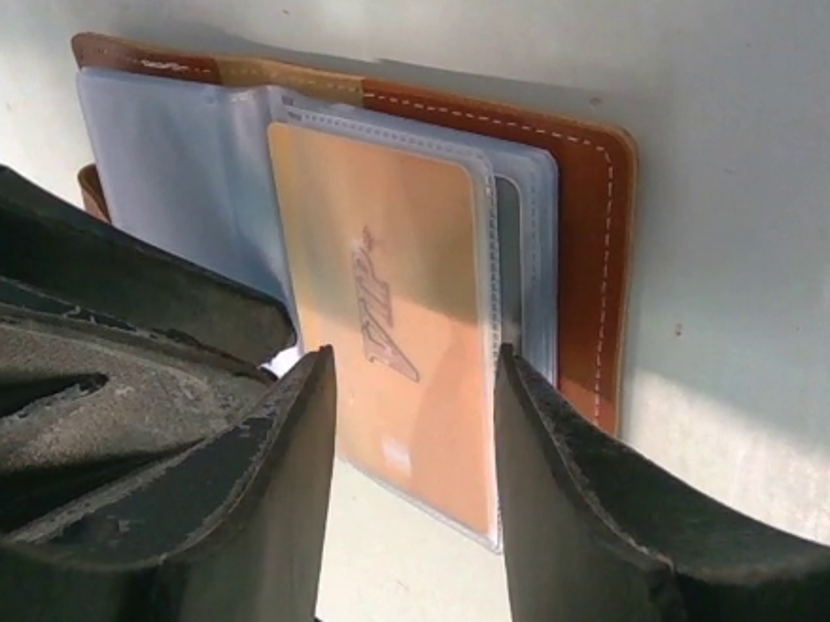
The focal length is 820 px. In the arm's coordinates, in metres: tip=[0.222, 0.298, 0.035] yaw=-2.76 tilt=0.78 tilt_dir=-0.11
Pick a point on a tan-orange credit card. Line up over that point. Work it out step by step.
Tan-orange credit card: pixel (377, 203)
Spot straight below the gripper: (458, 339)
Offset right in the image ≈ -0.021 m
Offset up in the image ≈ 0.023 m
Image right, in the arm's axes = (cos(yaw), sin(yaw)) = (cos(-2.76), sin(-2.76)) = (-0.928, -0.372)
Image up, in the arm's axes = (-sin(yaw), cos(yaw)) = (0.372, -0.928)
Move = offset right × image right + offset up × image up = -0.021 × (-0.928, -0.372) + 0.023 × (0.372, -0.928) = (0.028, -0.014) m
New position = tip + move = (0.222, 0.298) + (0.028, -0.014) = (0.250, 0.284) m
Distance to move = √(0.028² + (-0.014)²) = 0.031 m
Lined up already (within 0.02 m)? 0.031 ≥ 0.02, so no
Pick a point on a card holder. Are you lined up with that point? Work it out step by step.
Card holder: pixel (588, 146)
Spot straight below the gripper: (458, 339)
Offset right in the image ≈ 0.018 m
Offset up in the image ≈ 0.042 m
Image right, in the arm's axes = (cos(yaw), sin(yaw)) = (cos(-2.76), sin(-2.76)) = (-0.928, -0.372)
Image up, in the arm's axes = (-sin(yaw), cos(yaw)) = (0.372, -0.928)
Move = offset right × image right + offset up × image up = 0.018 × (-0.928, -0.372) + 0.042 × (0.372, -0.928) = (-0.001, -0.046) m
New position = tip + move = (0.222, 0.298) + (-0.001, -0.046) = (0.221, 0.252) m
Distance to move = √((-0.001)² + (-0.046)²) = 0.046 m
Lined up (within 0.02 m)? 0.046 ≥ 0.02, so no
